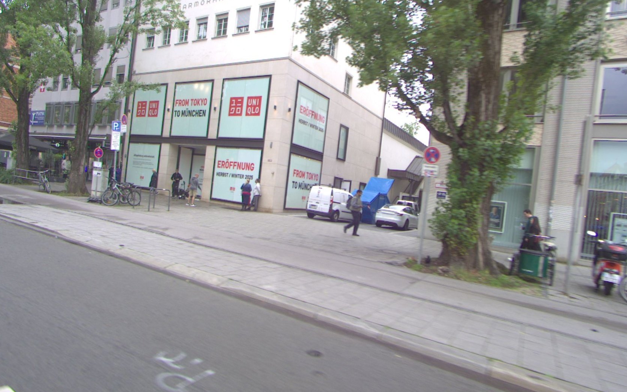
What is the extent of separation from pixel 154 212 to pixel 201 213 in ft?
7.48

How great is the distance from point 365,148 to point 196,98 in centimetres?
1375

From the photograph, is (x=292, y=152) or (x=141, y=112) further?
(x=141, y=112)

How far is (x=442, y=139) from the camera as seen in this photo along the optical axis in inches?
364

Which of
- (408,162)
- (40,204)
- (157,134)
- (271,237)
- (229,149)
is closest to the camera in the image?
(271,237)

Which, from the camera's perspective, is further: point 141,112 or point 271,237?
point 141,112

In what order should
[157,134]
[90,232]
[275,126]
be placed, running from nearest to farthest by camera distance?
[90,232] → [275,126] → [157,134]

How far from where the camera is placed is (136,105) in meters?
27.8

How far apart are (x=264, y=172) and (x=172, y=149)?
8626 millimetres

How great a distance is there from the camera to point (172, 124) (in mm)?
25477

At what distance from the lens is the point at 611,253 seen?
762cm

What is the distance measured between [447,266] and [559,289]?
2.26 m

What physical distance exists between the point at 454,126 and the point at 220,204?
16501 millimetres

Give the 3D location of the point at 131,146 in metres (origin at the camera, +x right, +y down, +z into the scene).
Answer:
(-13.69, -3.60, 27.82)

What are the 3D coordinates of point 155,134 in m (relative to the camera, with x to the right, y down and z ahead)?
(-11.32, -4.25, 26.48)

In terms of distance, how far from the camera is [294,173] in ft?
73.1

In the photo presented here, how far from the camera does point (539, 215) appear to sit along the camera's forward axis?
14.3 metres

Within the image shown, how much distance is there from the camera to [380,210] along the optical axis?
2147 centimetres

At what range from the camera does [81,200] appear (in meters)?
16.3

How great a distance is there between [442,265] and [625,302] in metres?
3.61

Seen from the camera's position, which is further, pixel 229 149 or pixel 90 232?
pixel 229 149

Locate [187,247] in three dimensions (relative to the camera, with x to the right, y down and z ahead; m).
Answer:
(-2.83, 1.10, 8.27)

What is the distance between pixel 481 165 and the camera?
28.2 ft
